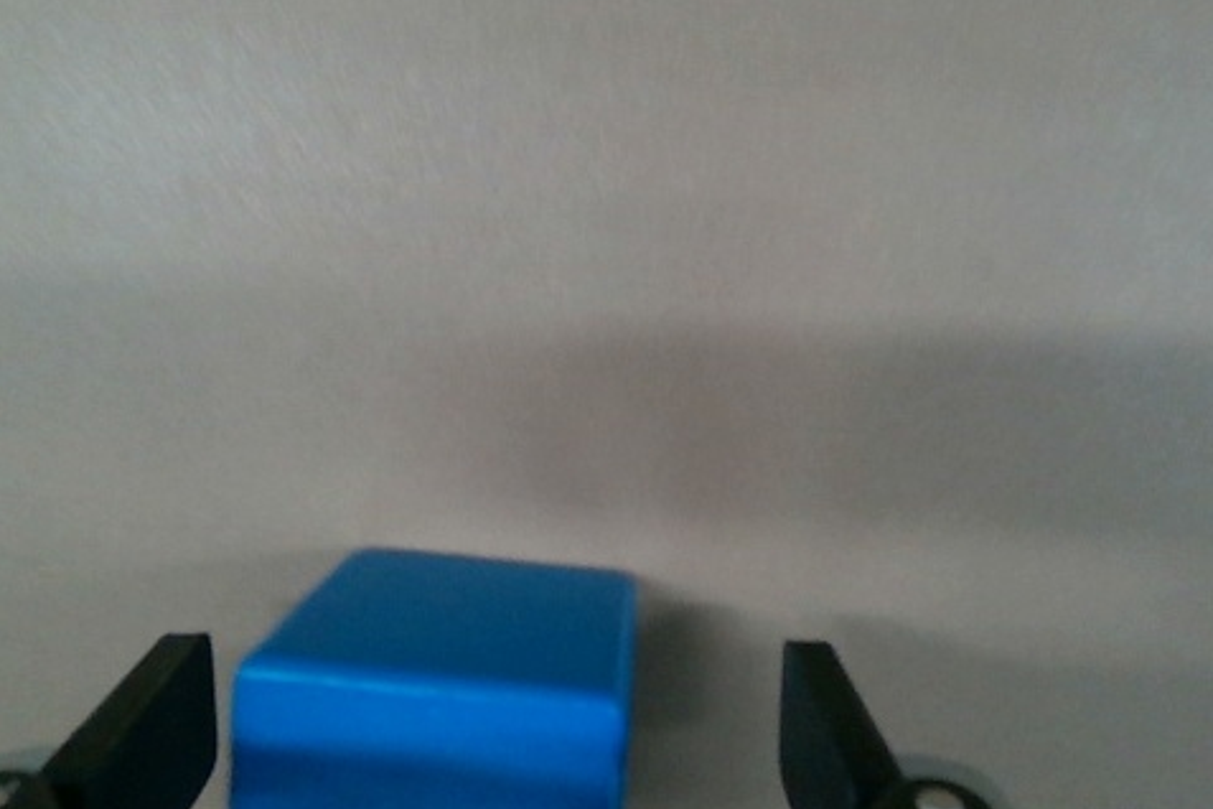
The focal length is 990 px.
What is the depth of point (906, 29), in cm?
15.5
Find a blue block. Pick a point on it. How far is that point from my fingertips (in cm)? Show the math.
Where the fingertips would meet: pixel (508, 667), depth: about 16.4 cm
Blue block: pixel (433, 713), depth: about 12.0 cm
Forward = object depth - fingertip depth = 12.0 - 16.4 = -4.4 cm
Right of the fingertips: about -0.6 cm
Down from the fingertips: about -1.0 cm
Straight-line distance = sqrt(forward^2 + right^2 + down^2) = sqrt((-4.4)^2 + (-0.6)^2 + (-1.0)^2) = 4.6 cm
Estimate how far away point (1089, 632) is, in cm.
15.8
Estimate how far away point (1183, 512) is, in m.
0.156
